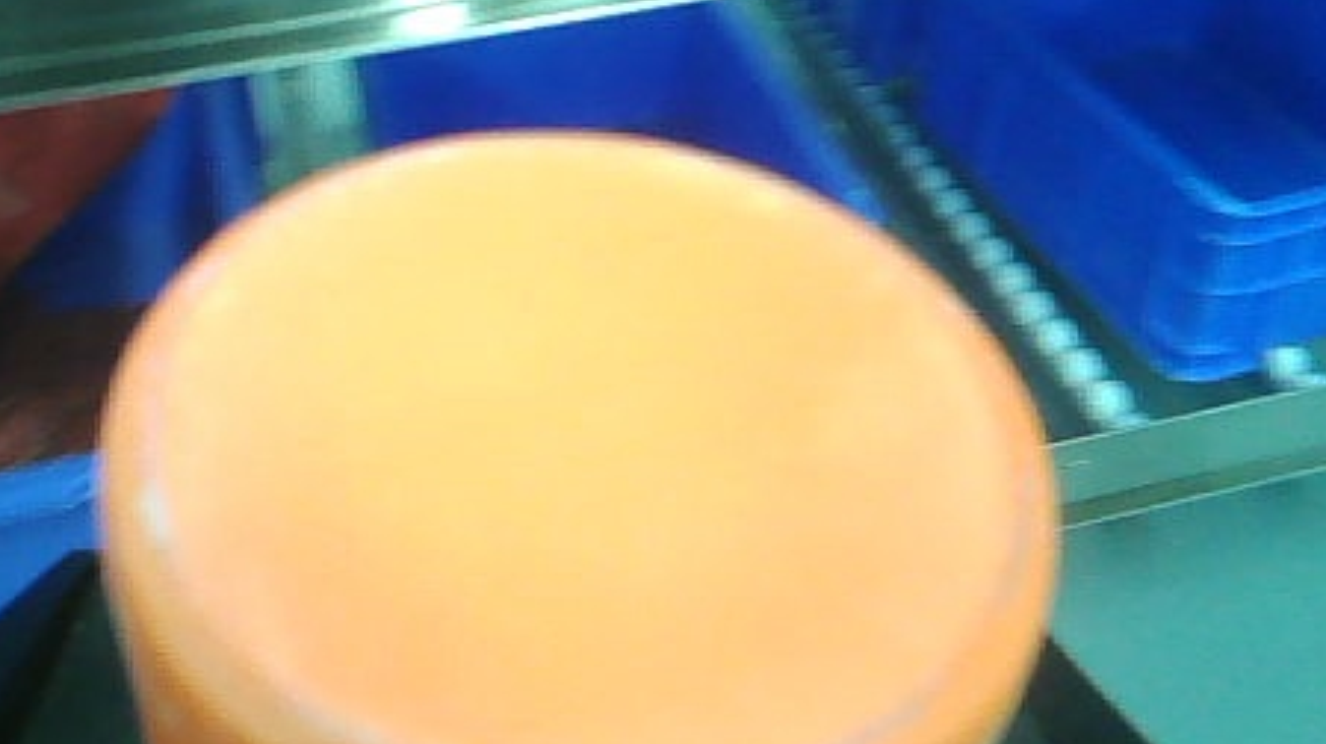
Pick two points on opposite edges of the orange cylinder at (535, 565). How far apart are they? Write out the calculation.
True span ≈ 4.8 cm
Opposite edges: (104, 565), (1055, 565)
Span in the image = 1055 − 104 = 951 px
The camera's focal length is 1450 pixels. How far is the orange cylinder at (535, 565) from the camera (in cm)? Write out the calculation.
Distance from the camera = focal length × true span / span in the image = 1450 × 4.8 / 951 = 7.3 cm
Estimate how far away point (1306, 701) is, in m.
1.313
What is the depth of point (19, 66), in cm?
55.5
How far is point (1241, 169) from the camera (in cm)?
108.4
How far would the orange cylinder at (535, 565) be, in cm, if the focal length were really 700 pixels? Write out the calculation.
Distance from the camera = focal length × true span / span in the image = 700 × 4.8 / 951 = 3.5 cm
